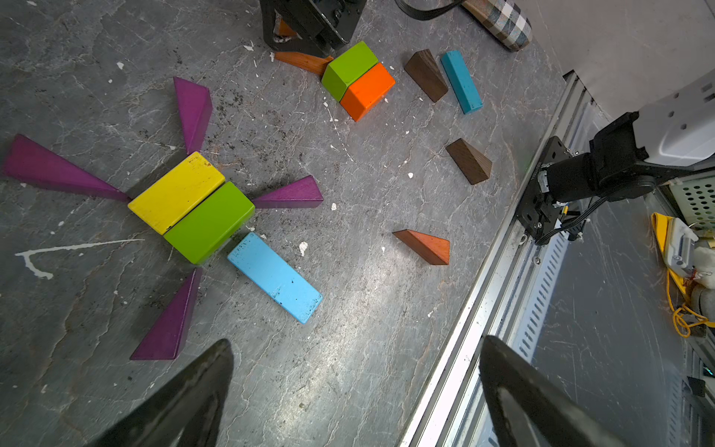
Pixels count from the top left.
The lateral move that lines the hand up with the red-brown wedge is 7 centimeters right.
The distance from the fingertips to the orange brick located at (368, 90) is 26 centimeters.
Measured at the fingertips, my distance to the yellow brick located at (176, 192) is 18 centimeters.
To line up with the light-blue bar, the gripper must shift left.
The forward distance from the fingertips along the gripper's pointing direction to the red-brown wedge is 17 centimeters.
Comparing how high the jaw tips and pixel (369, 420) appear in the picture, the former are higher.
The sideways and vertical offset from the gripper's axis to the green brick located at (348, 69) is 1 centimeter left and 10 centimeters up.
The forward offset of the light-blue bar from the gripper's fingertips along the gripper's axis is 11 centimeters.
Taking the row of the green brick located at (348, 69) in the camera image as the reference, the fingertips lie below it.
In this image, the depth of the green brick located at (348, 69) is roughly 27 centimeters.
